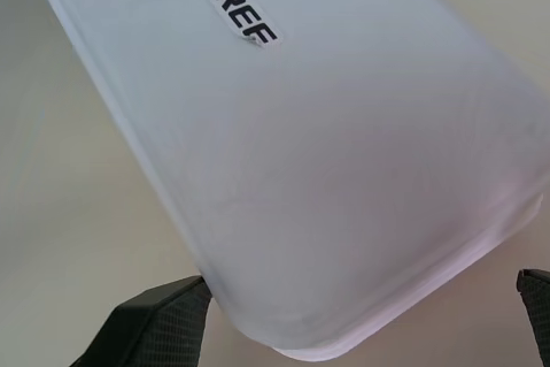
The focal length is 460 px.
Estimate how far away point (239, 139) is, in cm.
10.9
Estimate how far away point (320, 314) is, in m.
0.086
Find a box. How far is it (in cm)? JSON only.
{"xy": [350, 143], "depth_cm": 10.5}
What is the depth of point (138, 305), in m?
0.073
